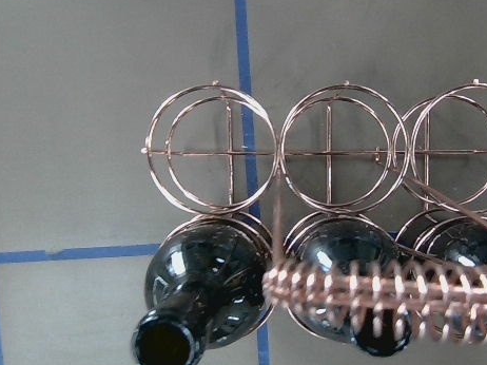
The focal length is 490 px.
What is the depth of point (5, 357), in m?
0.446
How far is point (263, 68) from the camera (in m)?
0.425
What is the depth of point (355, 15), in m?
0.422
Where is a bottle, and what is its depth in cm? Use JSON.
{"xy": [203, 290], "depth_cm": 22.9}
